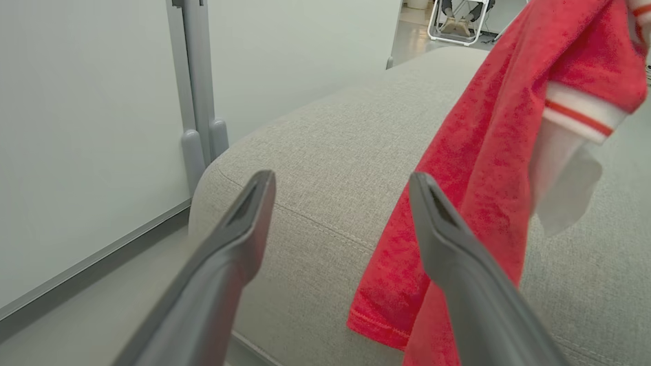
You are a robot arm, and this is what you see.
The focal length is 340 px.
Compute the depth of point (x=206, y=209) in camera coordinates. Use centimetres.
Roughly 40.6 cm from the viewpoint.
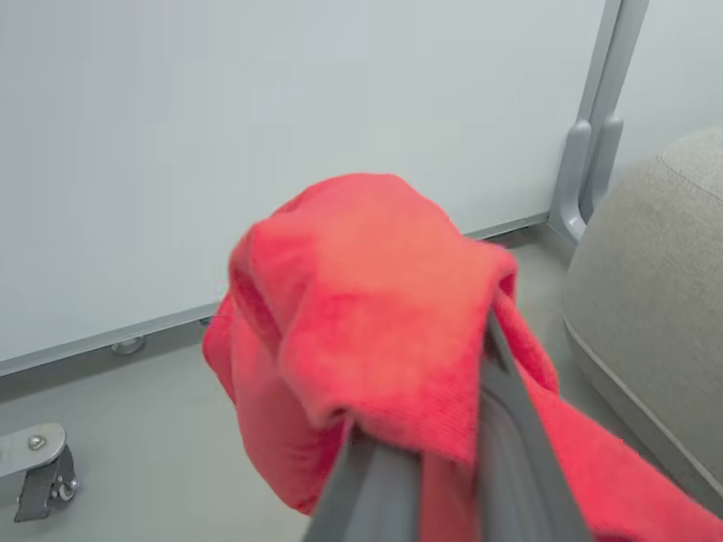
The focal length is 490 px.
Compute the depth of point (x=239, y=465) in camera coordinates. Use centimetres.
Roughly 54.5 cm from the viewpoint.
